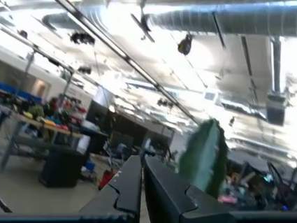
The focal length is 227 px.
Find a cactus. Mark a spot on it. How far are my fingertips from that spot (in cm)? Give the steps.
Where the fingertips would meet: pixel (145, 167), depth ≈ 11.0 cm
Cactus: pixel (205, 157), depth ≈ 30.1 cm
Forward = object depth - fingertip depth = 30.1 - 11.0 = 19.1 cm
Right of the fingertips ≈ 9.7 cm
Down from the fingertips ≈ 2.0 cm
Total distance = √(forward² + right² + down²) = √(19.1² + 9.7² + 2.0²) = 21.5 cm
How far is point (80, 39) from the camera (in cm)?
432.0
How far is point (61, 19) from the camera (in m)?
3.879
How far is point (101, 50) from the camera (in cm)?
450.2
